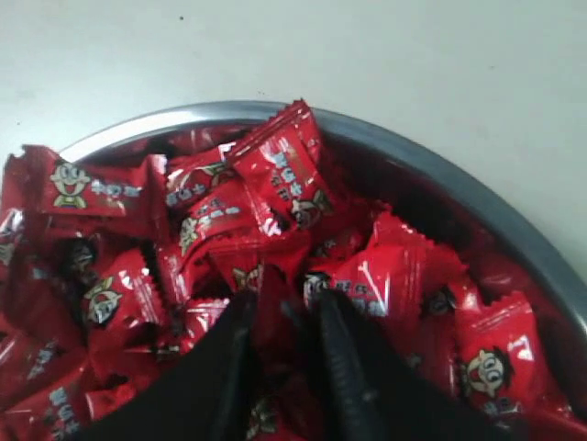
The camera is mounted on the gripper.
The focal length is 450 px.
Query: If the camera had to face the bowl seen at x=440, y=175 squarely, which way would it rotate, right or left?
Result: right
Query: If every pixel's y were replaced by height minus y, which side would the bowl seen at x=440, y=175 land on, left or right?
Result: right
